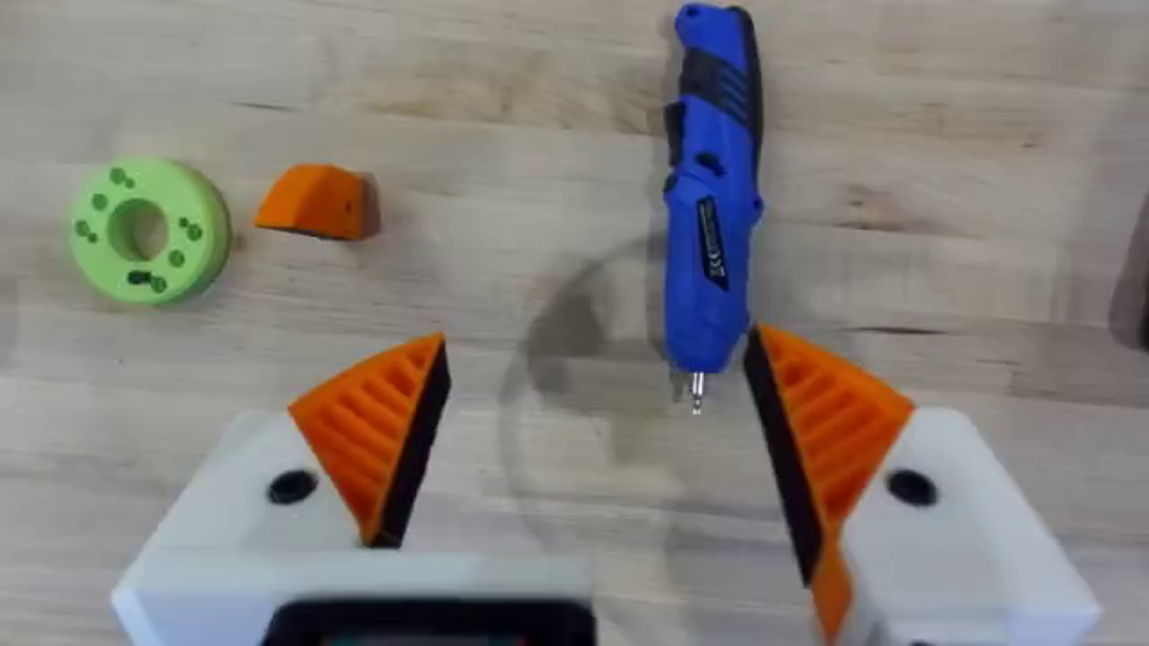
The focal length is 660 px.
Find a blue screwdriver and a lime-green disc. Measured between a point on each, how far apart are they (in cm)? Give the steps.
Blue screwdriver: pixel (711, 198), depth ~ 35.4 cm
Lime-green disc: pixel (140, 182), depth ~ 39.1 cm
Gap in the image plane ~ 33.4 cm
Depth gap = 39.1 - 35.4 = 3.7 cm
Straight-line distance = sqrt(gap in the image plane**2 + depth gap**2) = sqrt(33.4**2 + 3.7**2) = 33.6 cm
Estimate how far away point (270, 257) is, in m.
0.410
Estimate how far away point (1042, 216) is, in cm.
38.8
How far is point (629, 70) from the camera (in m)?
0.396
